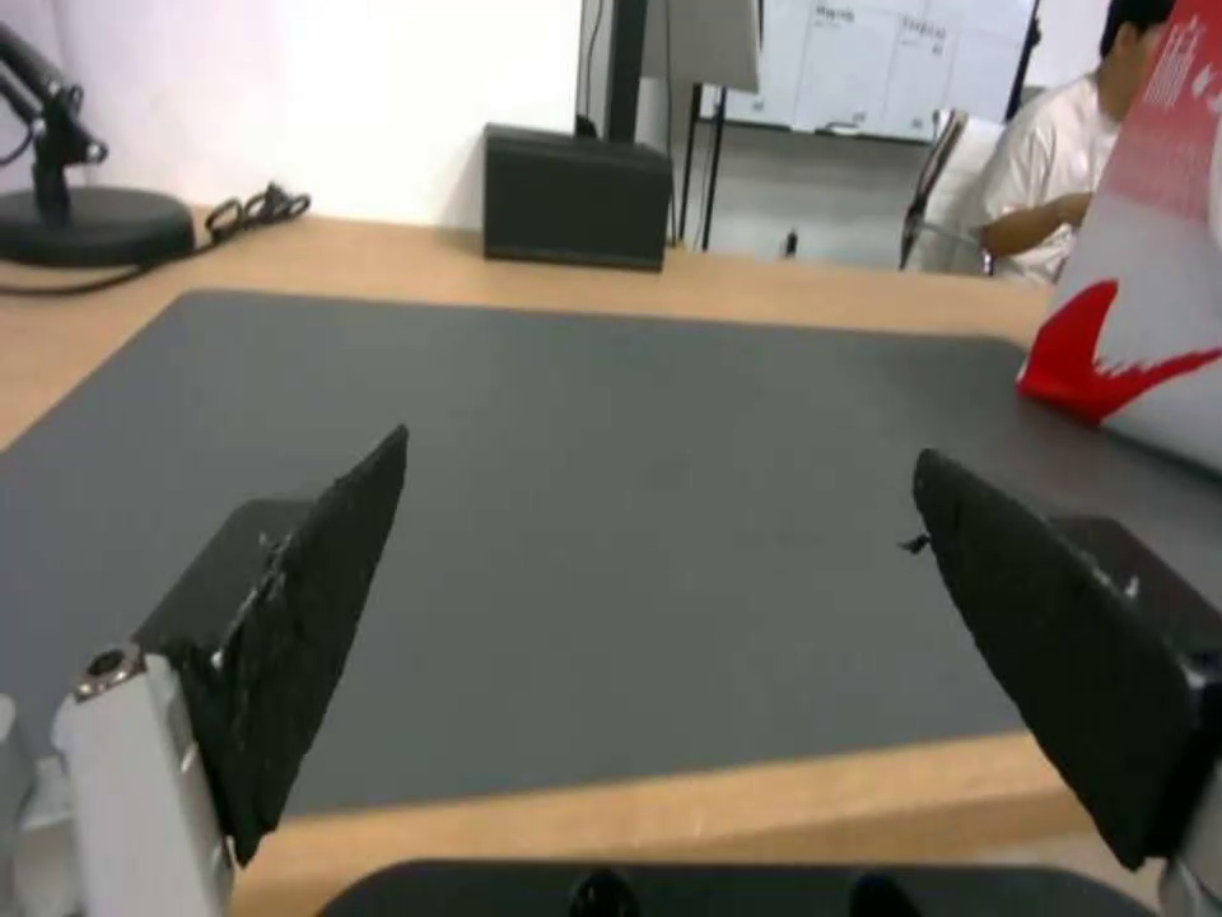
Estimate how far from the lens the black box is. The camera is 65.1 cm from the black box.
Tell me the actual length of the black box. I'd guess 19.6 cm.
Compute the depth of the bag in camera coordinates. 45.2 cm, roughly.
